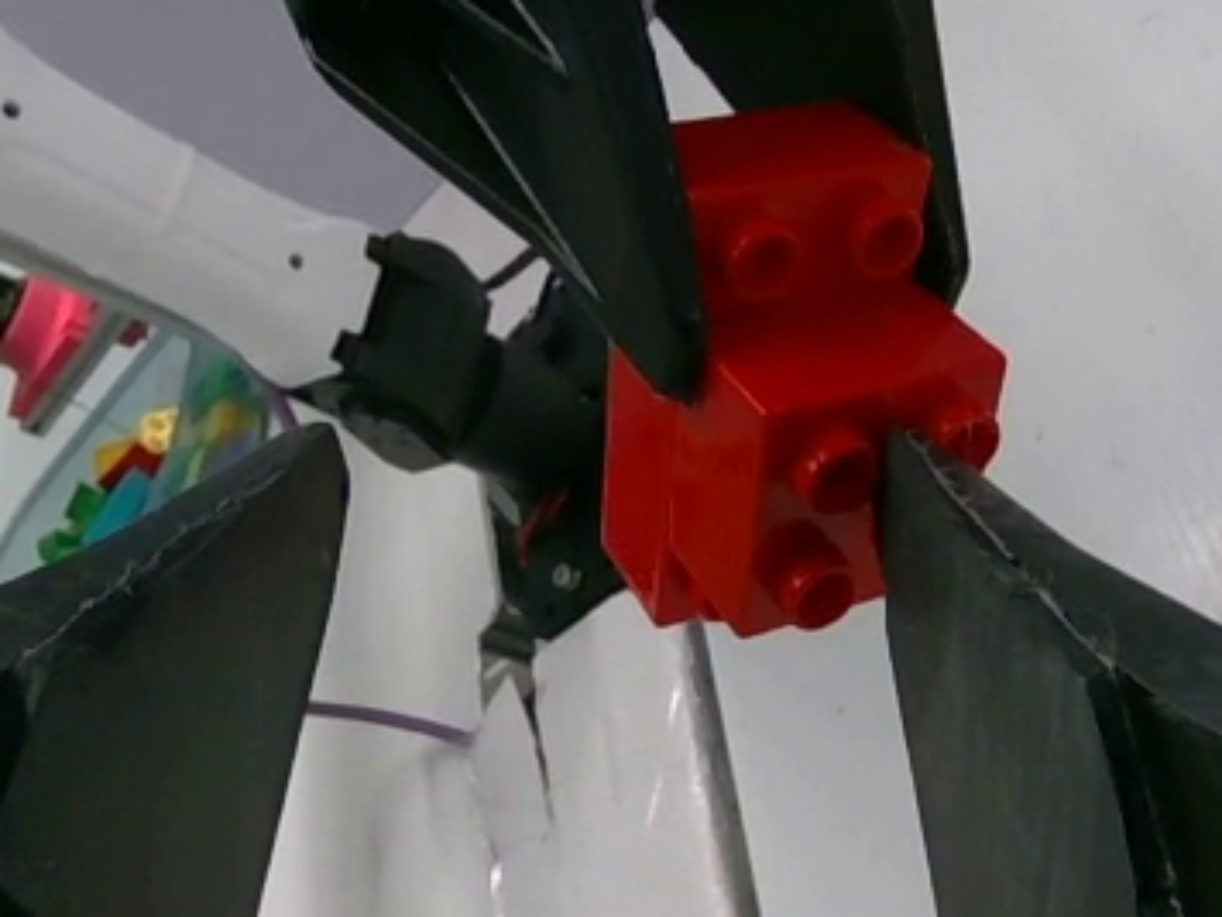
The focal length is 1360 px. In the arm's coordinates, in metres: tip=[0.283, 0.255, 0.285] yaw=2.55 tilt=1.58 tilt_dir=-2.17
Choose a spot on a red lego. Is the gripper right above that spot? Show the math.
Red lego: pixel (801, 396)
Where the gripper would land: (711, 505)
Error right in the picture ≈ 0.019 m
Error up in the picture ≈ 0.003 m
Picture right, in the arm's axes = (cos(yaw), sin(yaw)) = (cos(2.55), sin(2.55)) = (-0.830, 0.558)
Picture up, in the arm's axes = (-sin(yaw), cos(yaw)) = (-0.558, -0.830)
Move = error right × picture right + error up × picture up = 0.019 × (-0.830, 0.558) + 0.003 × (-0.558, -0.830) = (-0.017, 0.008) m
Target = tip + move = (0.283, 0.255) + (-0.017, 0.008) = (0.266, 0.263) m
Distance to move = √((-0.017)² + 0.008²) = 0.019 m
Lined up (within 0.02 m)? 0.019 < 0.02, so yes
